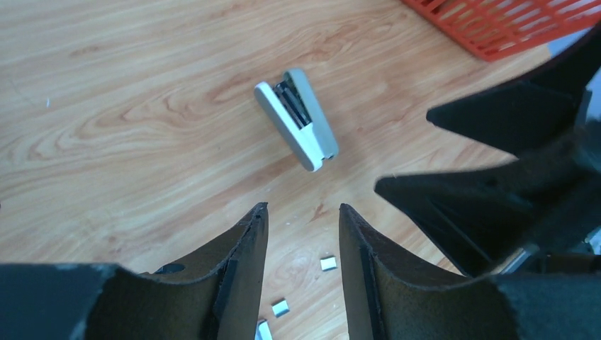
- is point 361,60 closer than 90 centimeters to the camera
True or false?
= true
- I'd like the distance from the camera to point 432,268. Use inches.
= 3.0
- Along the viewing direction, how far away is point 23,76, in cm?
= 25.7
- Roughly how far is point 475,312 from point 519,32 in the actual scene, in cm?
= 45.8
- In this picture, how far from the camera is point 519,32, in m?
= 0.375
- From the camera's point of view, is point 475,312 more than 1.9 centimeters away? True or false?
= true
